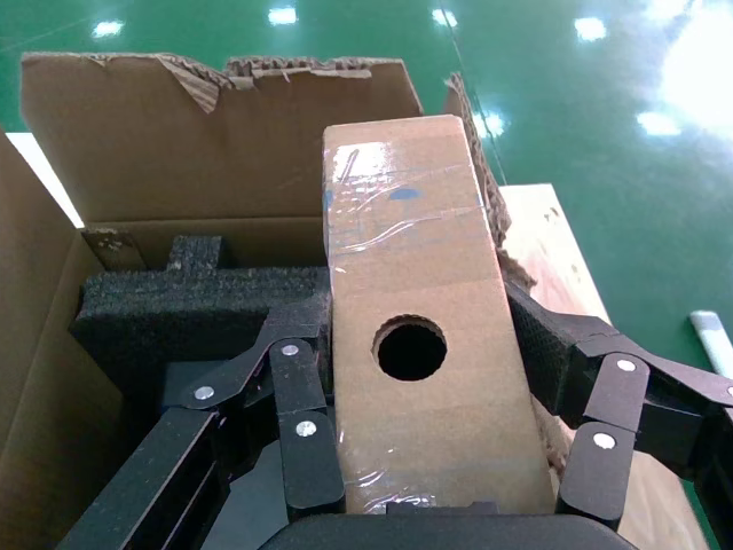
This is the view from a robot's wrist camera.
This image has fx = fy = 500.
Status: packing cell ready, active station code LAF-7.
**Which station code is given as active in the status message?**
LAF-7

**how far away is the black foam insert at (182, 311) from the spot at (536, 116)**
1.80 m

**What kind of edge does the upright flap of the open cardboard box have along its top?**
A torn, ragged edge

**I want to know how far the spot at (40, 212) is from the camera.**
0.37 m

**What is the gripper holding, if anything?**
It is holding a brown cardboard piece with a round hole in it.

**How far away does the black foam insert at (182, 311) sit from the point where this was shot?**
0.39 m

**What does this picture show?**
A black two-fingered gripper grips a brown cardboard piece with a round hole beside an open cardboard box containing black foam, above a shiny green floor.

